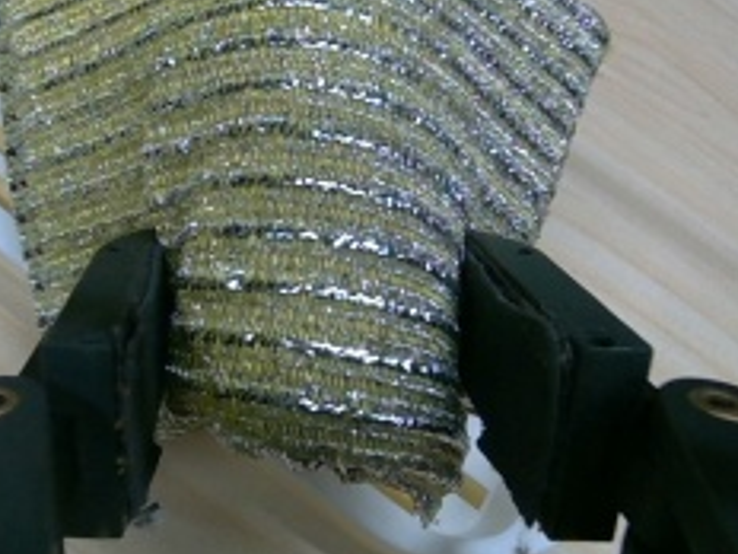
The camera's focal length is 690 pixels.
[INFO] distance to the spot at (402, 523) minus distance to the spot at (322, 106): 0.050 m.
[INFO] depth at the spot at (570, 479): 0.079 m.
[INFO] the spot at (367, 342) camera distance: 0.085 m.
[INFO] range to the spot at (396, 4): 0.096 m.
